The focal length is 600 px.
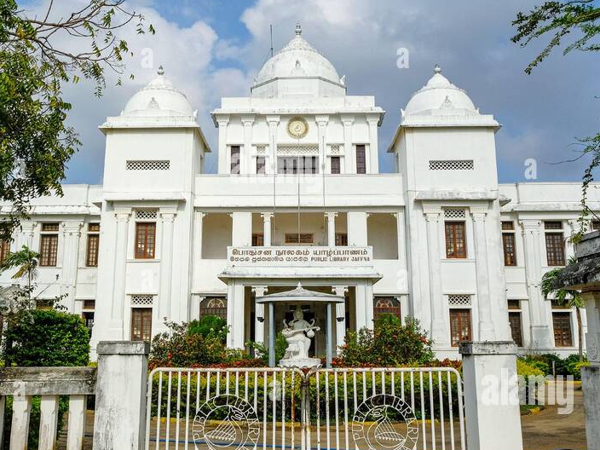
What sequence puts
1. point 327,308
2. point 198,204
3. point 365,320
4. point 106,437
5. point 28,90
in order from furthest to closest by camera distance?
point 198,204 → point 365,320 → point 327,308 → point 28,90 → point 106,437

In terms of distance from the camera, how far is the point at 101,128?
21.7 metres

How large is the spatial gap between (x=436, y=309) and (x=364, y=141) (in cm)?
749

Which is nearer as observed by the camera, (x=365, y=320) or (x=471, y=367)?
(x=471, y=367)

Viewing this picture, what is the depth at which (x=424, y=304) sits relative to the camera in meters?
20.3

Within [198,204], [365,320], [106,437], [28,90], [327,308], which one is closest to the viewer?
[106,437]

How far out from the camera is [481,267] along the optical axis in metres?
20.6

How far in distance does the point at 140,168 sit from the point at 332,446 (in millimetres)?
15430

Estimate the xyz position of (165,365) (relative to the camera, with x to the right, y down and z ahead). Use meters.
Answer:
(-2.98, 3.09, 13.26)

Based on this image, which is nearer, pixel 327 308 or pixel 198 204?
pixel 327 308

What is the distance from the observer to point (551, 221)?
24.2 m

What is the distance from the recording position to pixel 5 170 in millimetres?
5563

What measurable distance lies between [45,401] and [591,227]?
23358 millimetres

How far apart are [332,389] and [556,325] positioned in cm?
1558

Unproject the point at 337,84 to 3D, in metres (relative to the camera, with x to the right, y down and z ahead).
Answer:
(1.60, -6.03, 25.73)

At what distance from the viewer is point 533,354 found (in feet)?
70.9

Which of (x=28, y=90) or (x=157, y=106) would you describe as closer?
(x=28, y=90)

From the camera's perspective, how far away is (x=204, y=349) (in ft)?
43.1

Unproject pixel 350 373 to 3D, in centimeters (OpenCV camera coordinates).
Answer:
(89, 265, 1088)

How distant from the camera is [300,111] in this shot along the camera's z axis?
23.9 m

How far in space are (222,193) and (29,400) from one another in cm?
1722

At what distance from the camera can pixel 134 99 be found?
23.3 metres

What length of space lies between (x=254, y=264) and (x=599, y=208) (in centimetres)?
1397
